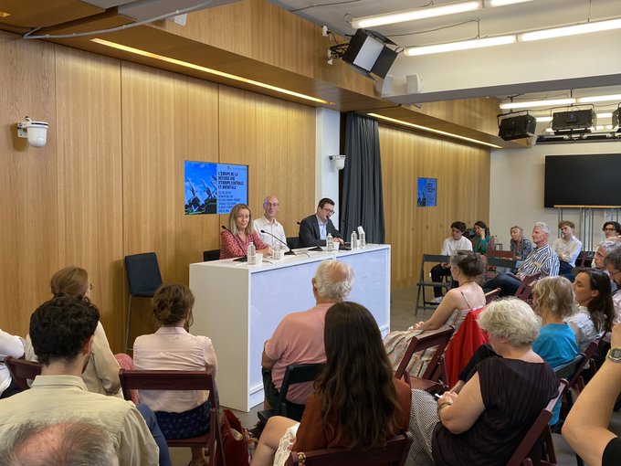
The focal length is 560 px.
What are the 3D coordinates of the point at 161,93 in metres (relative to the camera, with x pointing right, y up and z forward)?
(-1.49, 1.39, 5.59)

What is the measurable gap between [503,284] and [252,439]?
4803 mm

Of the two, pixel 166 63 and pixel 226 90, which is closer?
pixel 166 63

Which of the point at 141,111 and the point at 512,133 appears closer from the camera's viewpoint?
the point at 141,111

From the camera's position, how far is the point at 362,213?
8.62 meters

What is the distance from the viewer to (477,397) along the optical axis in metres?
2.09

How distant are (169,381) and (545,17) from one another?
236 inches

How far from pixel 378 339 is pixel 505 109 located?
10.8 m

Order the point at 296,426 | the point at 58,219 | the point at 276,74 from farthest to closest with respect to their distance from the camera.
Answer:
the point at 276,74, the point at 58,219, the point at 296,426

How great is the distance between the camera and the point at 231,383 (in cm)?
421

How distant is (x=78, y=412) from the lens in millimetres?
1521

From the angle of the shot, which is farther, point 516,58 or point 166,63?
point 516,58

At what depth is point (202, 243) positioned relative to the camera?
6.15 meters

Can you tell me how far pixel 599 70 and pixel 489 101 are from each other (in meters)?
5.36

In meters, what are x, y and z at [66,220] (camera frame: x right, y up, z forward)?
(-2.08, 0.10, 4.76)

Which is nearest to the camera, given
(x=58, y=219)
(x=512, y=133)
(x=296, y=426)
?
(x=296, y=426)

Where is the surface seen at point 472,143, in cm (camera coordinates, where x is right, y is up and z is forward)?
(391, 215, 1350)

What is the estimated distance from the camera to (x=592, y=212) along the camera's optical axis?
1346cm

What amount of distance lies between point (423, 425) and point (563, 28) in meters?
4.60

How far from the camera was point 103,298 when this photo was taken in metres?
5.12

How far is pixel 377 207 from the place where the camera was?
29.4ft

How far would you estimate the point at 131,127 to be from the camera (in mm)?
5297

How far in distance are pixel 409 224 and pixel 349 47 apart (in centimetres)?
537
